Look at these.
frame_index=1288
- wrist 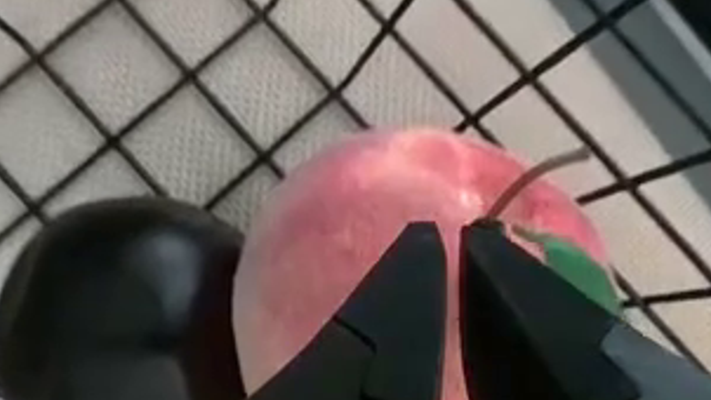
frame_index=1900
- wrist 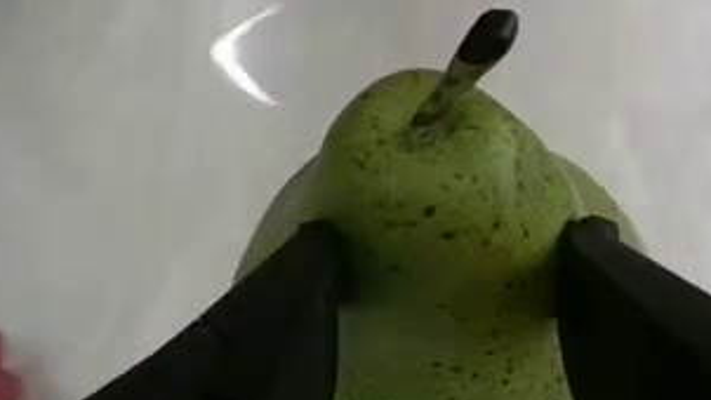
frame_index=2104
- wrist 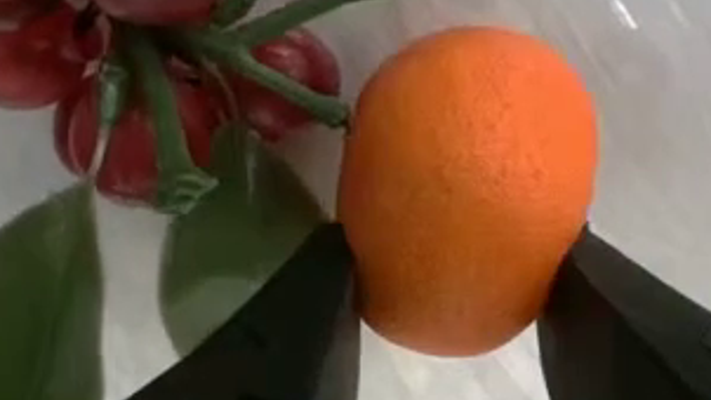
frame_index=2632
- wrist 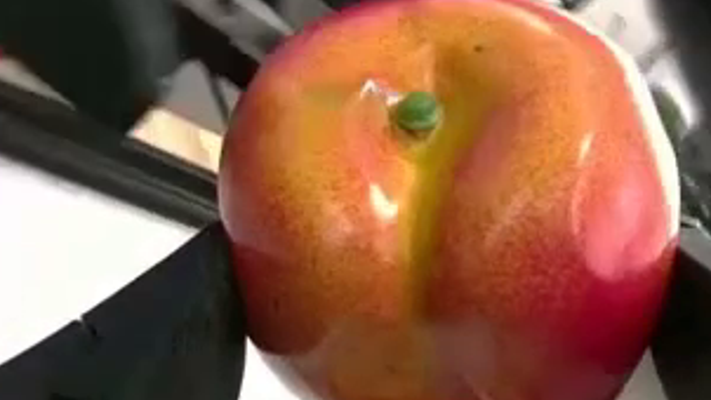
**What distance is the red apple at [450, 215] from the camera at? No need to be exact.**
About 4 inches.

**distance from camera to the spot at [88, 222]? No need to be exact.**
About 23 inches.

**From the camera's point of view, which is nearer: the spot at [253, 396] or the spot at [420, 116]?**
The spot at [420, 116].

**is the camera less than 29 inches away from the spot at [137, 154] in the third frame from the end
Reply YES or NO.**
YES.

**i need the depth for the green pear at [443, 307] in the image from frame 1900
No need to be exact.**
About 4 inches.

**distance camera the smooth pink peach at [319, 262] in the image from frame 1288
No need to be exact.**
About 5 inches.

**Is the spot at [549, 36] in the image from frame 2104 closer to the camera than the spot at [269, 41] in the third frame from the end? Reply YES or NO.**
YES.

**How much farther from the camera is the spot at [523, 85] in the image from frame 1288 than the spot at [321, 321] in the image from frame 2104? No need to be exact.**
5 inches.

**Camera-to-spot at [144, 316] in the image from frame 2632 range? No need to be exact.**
About 3 inches.

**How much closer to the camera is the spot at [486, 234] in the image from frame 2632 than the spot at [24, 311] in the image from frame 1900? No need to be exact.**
9 inches.

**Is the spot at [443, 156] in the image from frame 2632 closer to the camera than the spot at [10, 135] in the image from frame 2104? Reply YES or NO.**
YES.

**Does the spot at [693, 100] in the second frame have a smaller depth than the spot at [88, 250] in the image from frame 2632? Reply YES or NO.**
YES.

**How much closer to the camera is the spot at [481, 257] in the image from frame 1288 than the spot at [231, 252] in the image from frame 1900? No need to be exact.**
9 inches.

